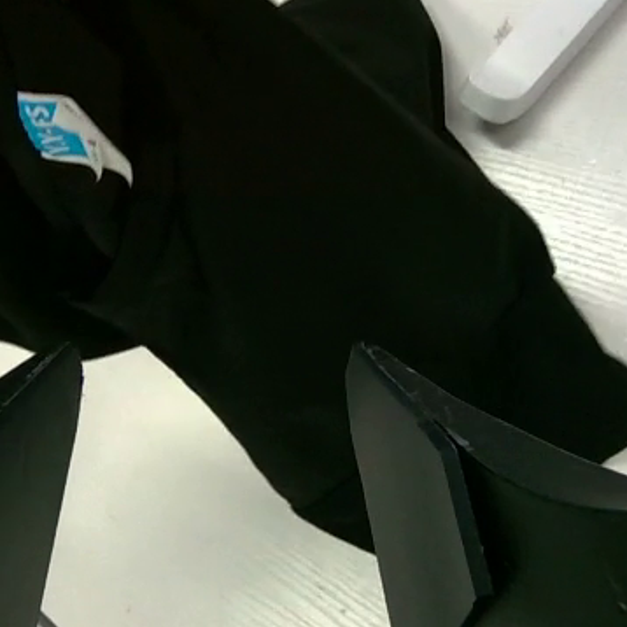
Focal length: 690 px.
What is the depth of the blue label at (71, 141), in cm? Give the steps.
Physical size ≈ 1.4 cm
Opposite edges: (51, 160), (93, 123)
Size in pixels = √((93 − 51)² + (160 − 123)²) = 56 px
Depth = focal length × physical size ÷ size in pixels = 690 × 1.4 ÷ 56 = 17.2 cm
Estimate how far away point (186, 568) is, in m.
0.41
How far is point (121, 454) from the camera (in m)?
0.46
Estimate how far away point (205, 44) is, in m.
0.18
